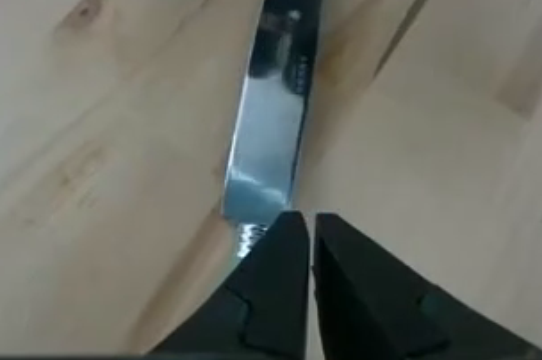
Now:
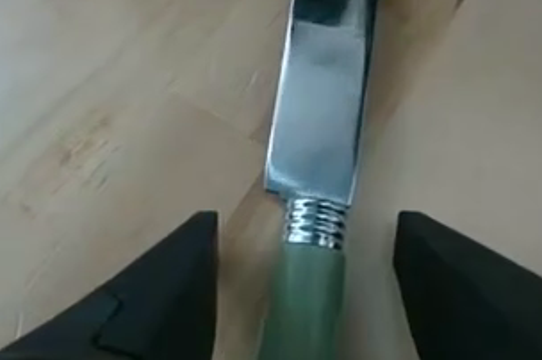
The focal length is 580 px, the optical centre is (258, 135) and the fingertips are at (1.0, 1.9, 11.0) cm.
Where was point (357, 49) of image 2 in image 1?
[296, 103]
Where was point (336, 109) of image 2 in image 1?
[277, 155]
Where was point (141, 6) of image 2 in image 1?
[126, 58]
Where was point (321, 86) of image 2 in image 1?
[268, 136]
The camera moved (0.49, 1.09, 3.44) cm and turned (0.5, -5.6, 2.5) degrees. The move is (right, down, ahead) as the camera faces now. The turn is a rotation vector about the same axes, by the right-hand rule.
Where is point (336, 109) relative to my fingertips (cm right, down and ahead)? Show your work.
Same point in image 1: (277, 155)
Lens distortion: small
Without the rotation = (277, 155) rotated by (-0.5, 5.6, -2.5) degrees = (335, 158)
Shift in y = 158 - 109 = 49 px
Pixels from centre = 158 - 135 = 23 px
Depth = (focal length * move down - pixels from centre * move ahead) / shift = (580 * 1.09 - 23 * 3.44) / 49 = (632.2 - 79.12) / 49 = 553.08 / 49 = 11.3 cm
Right of the camera = (x - centre x) * depth / focal length = (336 - 258) * 11.3 / 580 = 1.5 cm
Down from the camera = (y - centre y) * depth / focal length = (109 - 135) * 11.3 / 580 = -0.5 cm
Offset = (right, down, depth) - fingertips = (1.5, -0.5, 11.3) - (1.0, 1.9, 11.0) = (0.5, -2.4, 0.3) cm
Between the fingers? no
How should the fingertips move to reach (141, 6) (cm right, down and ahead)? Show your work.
Same point in image 1: (126, 58)
Lens distortion: small
Without the rotation = (126, 58) rotated by (-0.5, 5.6, -2.5) degrees = (182, 69)
Shift in y = 69 - 6 = 63 px
Pixels from centre = 69 - 135 = -66 px
Depth = (focal length * move down - pixels from centre * move ahead) / shift = (580 * 1.09 - (-66) * 3.44) / 63 = (632.2 - (-227.04)) / 63 = 859.24 / 63 = 13.6 cm
Right of the camera = (x - centre x) * depth / focal length = (141 - 258) * 13.6 / 580 = -2.7 cm
Down from the camera = (y - centre y) * depth / focal length = (6 - 135) * 13.6 / 580 = -3.0 cm
Offset = (right, down, depth) - fingertips = (-2.7, -3.0, 13.6) - (1.0, 1.9, 11.0) = (-3.7, -4.9, 2.6) cm
Between the fingers? no
